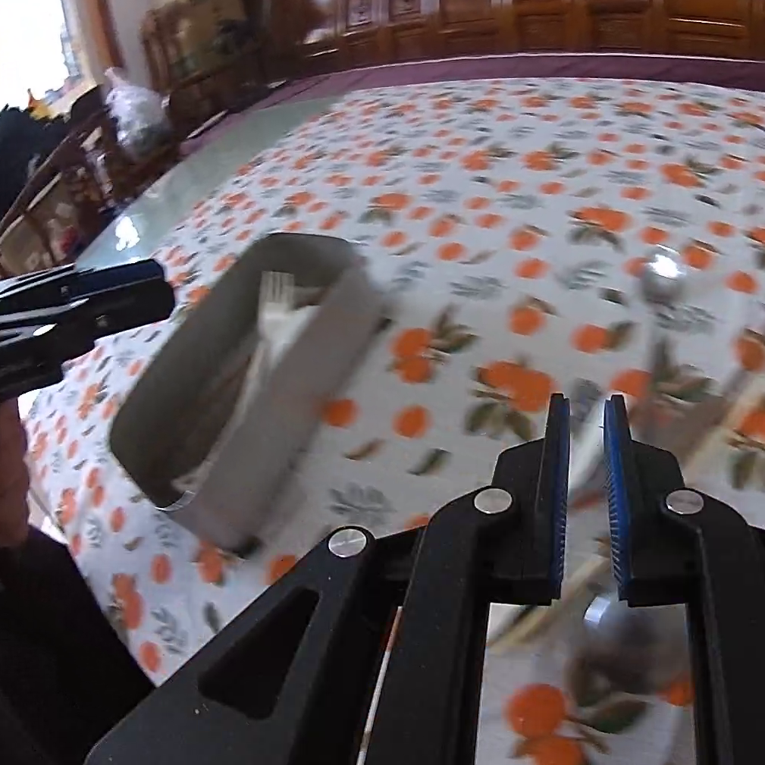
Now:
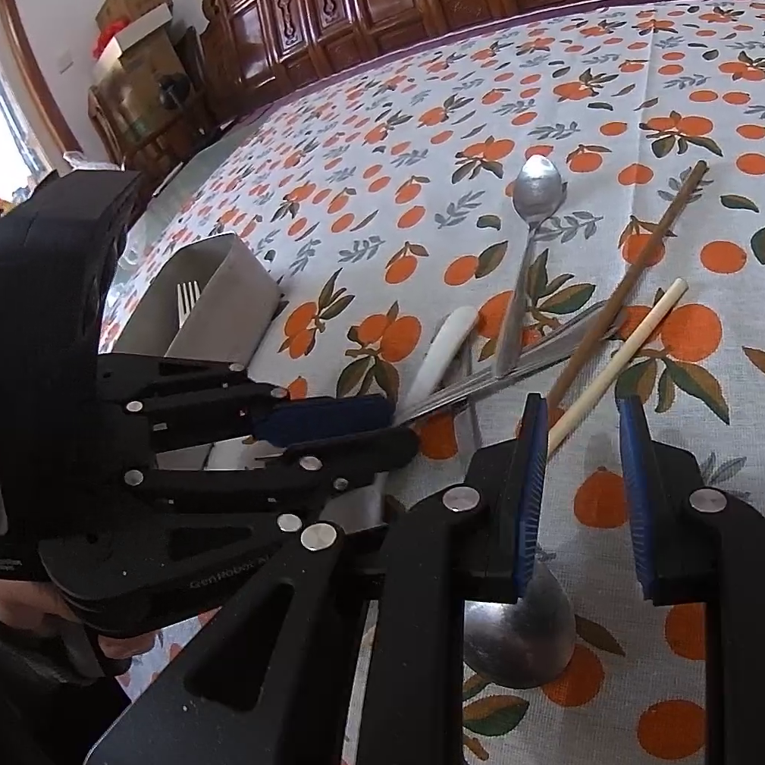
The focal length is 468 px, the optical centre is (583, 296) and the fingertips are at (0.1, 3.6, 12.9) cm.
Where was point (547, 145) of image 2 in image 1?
[663, 230]
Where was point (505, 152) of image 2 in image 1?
[622, 226]
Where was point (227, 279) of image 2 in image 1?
[348, 289]
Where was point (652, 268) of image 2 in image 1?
[758, 374]
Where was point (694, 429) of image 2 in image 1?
out of view
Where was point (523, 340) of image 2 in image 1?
[655, 417]
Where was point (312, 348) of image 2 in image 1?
[431, 378]
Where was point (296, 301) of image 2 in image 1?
[403, 323]
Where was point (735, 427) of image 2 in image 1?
out of view
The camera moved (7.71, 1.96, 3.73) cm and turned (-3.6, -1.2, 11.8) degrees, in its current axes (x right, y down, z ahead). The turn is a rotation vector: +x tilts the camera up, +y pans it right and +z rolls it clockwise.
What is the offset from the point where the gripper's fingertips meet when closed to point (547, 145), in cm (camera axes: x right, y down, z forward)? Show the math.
Match in image 1: (663, 230)
Lens distortion: small
Without the rotation = (663, 230) rotated by (3.6, 1.2, -11.8) degrees = (656, 183)
Shift in x = 656 - 547 = 109 px
Pixels from centre = 656 - 583 = 73 px
Depth = (focal length × move right - pixels from centre × move ahead) / shift = (468 × 7.71 - 73 × 3.73) / 109 = (3608.28 - 272.29) / 109 = 3335.99 / 109 = 30.6 cm
Right of the camera ≈ -2.5 cm
Down from the camera ≈ -10.3 cm
Offset = (right, down, depth) - fingertips = (-2.5, -10.3, 30.6) - (0.1, 3.6, 12.9) = (-2.6, -13.9, 17.7) cm
Between the fingers? no
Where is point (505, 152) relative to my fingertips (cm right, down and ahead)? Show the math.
Match in image 1: (622, 226)
Lens distortion: small
Without the rotation = (622, 226) rotated by (3.6, 1.2, -11.8) degrees = (614, 188)
Shift in x = 614 - 505 = 109 px
Pixels from centre = 614 - 583 = 31 px
Depth = (focal length × move right - pixels from centre × move ahead) / shift = (468 × 7.71 - 31 × 3.73) / 109 = (3608.28 - 115.63) / 109 = 3492.65 / 109 = 32.0 cm
Right of the camera ≈ -5.6 cm
Down from the camera ≈ -10.3 cm
Offset = (right, down, depth) - fingertips = (-5.6, -10.3, 32.0) - (0.1, 3.6, 12.9) = (-5.7, -13.9, 19.1) cm
Between the fingers? no
